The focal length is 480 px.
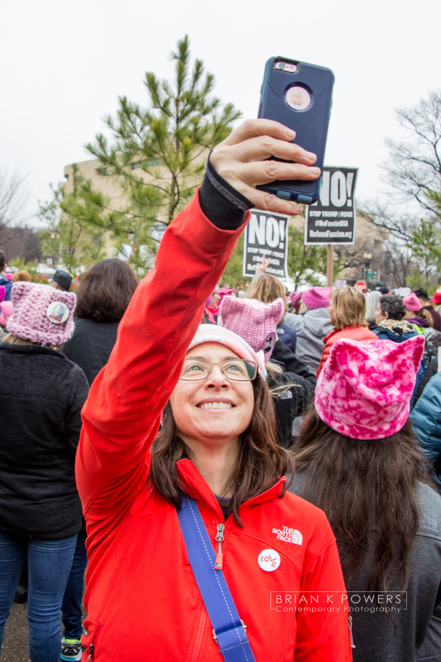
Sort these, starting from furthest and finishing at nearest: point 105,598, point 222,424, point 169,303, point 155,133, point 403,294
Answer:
point 403,294
point 155,133
point 222,424
point 105,598
point 169,303

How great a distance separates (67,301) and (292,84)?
74.4 inches

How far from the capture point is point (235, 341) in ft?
5.28

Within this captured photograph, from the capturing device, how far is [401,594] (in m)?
1.62

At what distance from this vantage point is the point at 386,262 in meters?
33.6

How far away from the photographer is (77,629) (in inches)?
108

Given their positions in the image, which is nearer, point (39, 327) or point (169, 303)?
point (169, 303)

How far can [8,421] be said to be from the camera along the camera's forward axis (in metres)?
2.18

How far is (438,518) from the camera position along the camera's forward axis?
171 cm

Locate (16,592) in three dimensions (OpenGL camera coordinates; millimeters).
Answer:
(-1390, -1781, -3291)

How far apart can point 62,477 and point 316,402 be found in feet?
4.14

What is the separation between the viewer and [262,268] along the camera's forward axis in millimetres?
5129

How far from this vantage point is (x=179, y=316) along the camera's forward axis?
87 centimetres

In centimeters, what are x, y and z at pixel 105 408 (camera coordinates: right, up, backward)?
(-23, -16, -97)

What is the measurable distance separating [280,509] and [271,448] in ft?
0.77

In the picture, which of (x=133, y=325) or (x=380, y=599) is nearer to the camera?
(x=133, y=325)

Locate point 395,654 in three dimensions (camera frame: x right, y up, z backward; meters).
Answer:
(0.60, -1.11, -1.66)

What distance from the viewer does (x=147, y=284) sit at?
0.87 metres

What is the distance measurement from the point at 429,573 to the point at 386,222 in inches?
1014

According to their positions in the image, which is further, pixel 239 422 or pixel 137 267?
pixel 137 267

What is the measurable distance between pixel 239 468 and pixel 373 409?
544 millimetres

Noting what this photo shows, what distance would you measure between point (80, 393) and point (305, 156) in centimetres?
182

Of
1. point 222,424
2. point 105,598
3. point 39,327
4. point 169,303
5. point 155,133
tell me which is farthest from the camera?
point 155,133
